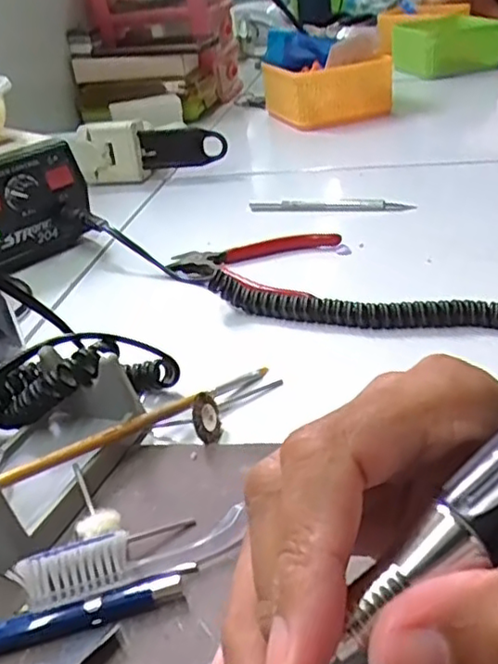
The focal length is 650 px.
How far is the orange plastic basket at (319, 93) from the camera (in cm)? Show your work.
Opposite edges: (264, 98), (392, 90)
Physical size: about 15.9 cm
Size in the image = sqrt((392 - 264)^2 + (98 - 90)^2) = 128 px
Distance = focal length * physical size / size in the image = 650 * 15.9 / 128 = 80.7 cm
